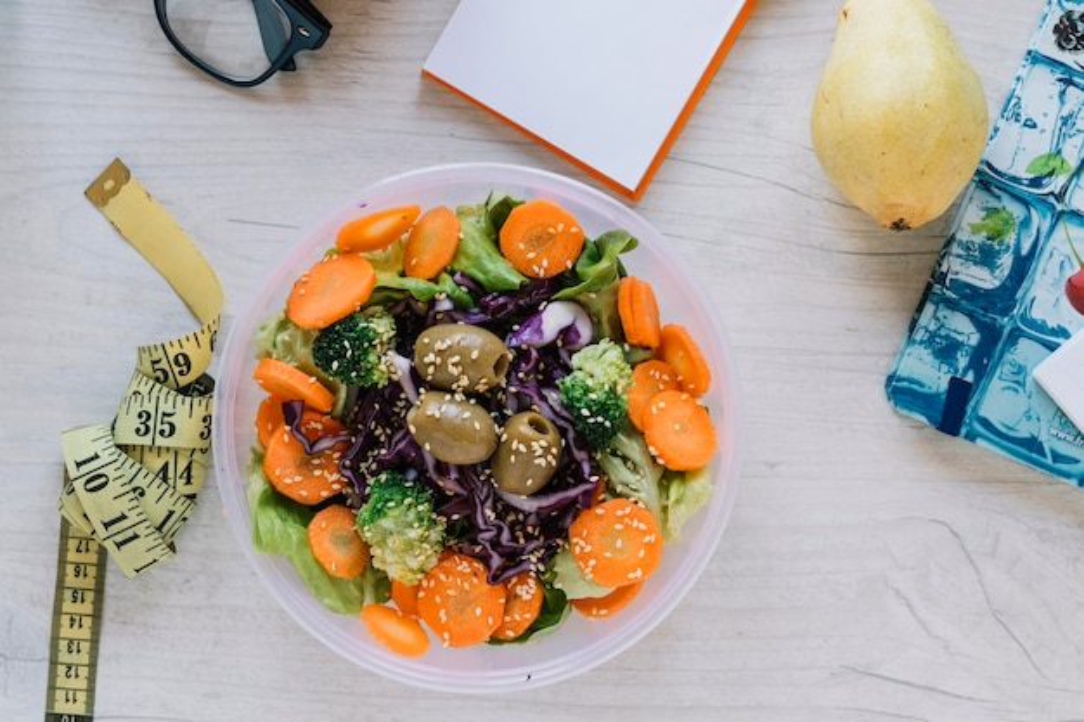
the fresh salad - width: 17.5 centimetres
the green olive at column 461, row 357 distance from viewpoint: 65.6 centimetres
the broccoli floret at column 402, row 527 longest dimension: 4.2 centimetres
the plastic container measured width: 20.3 centimetres
